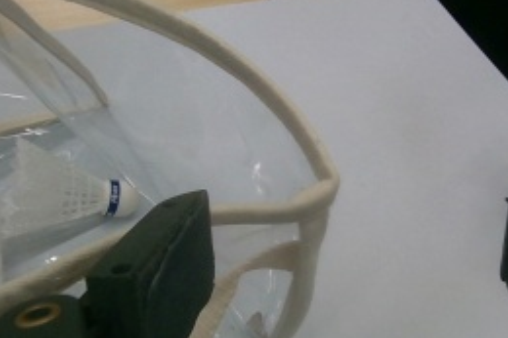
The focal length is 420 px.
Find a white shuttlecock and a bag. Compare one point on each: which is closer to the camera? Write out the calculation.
White shuttlecock: at (55, 196), depth: about 29.6 cm
Bag: at (133, 96), depth: about 35.8 cm
Comparison: 29.6 < 35.8
Closer to the camera: white shuttlecock
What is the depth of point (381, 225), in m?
0.400
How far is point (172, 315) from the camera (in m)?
0.074
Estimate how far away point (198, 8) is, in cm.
46.9
